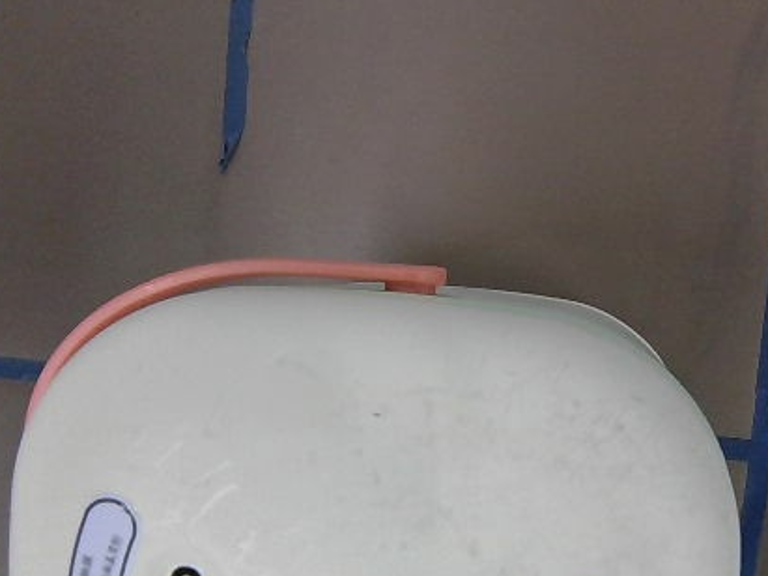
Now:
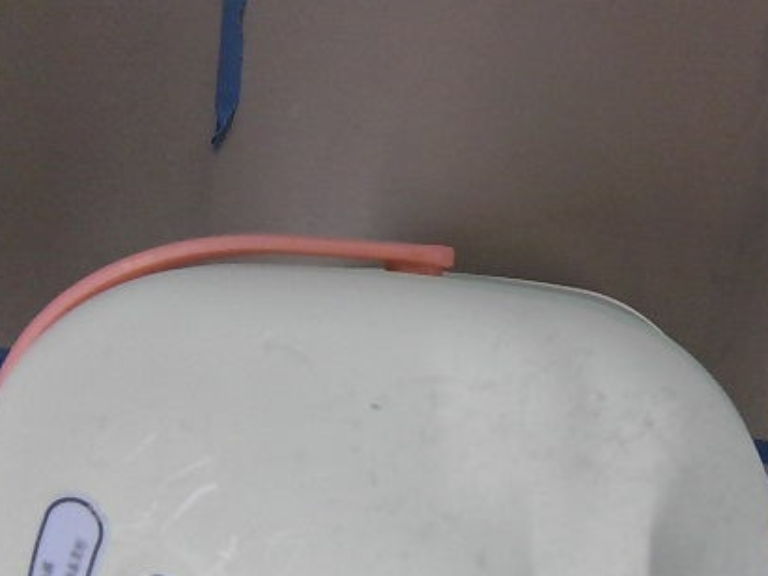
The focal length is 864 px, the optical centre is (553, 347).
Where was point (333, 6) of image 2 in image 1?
[332, 36]
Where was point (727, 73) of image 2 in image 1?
[703, 95]
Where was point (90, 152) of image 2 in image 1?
[105, 175]
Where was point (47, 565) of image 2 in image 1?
[87, 559]
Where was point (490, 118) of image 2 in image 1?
[481, 140]
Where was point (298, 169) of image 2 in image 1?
[301, 189]
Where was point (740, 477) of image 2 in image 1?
[702, 473]
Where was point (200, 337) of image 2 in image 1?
[220, 355]
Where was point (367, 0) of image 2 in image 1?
[364, 30]
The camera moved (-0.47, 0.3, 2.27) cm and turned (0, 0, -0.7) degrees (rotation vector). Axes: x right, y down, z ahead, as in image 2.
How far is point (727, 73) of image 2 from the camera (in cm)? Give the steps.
Match in image 1: (703, 95)
Lens distortion: small
Corrected for the turn = (703, 95) rotated by (0, 0, 0.7) degrees = (706, 97)
Disparity in y = 97 − 73 = 24 px
Pixels from centre = 97 − 347 = -250 px
Depth = (focal length × move down − pixels from centre × move ahead) / disparity = (864 × 0.3 − (-250) × 2.27) / 24 = (259.2 − (-567.5)) / 24 = 826.7 / 24 = 34.4 cm
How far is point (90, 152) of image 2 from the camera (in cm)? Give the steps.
Match in image 1: (105, 175)
Lens distortion: small
Corrected for the turn = (105, 175) rotated by (0, 0, 0.7) degrees = (107, 170)
Disparity in y = 170 − 152 = 18 px
Pixels from centre = 170 − 347 = -177 px
Depth = (focal length × move down − pixels from centre × move ahead) / disparity = (864 × 0.3 − (-177) × 2.27) / 18 = (259.2 − (-401.79)) / 18 = 660.99 / 18 = 36.7 cm
